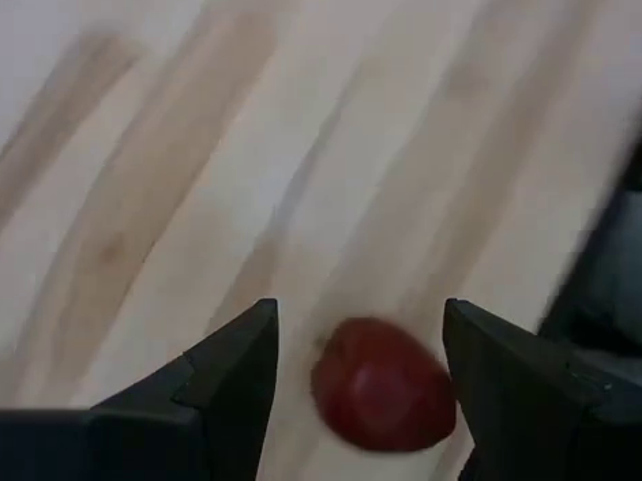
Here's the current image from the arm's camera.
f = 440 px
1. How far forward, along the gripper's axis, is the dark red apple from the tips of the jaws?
70 millimetres
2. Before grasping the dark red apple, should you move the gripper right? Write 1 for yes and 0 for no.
1
